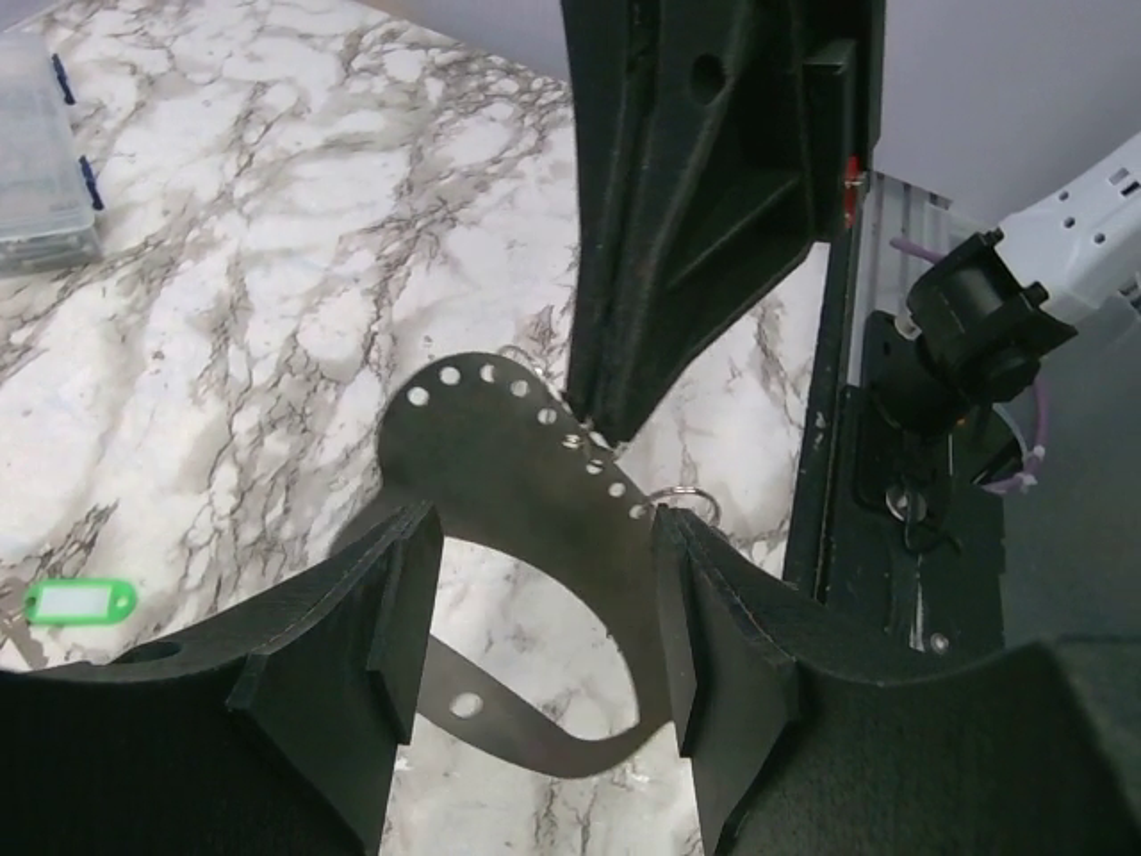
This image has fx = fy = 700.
Hey, how wide's the green tag located at <54, 601>?
23 mm
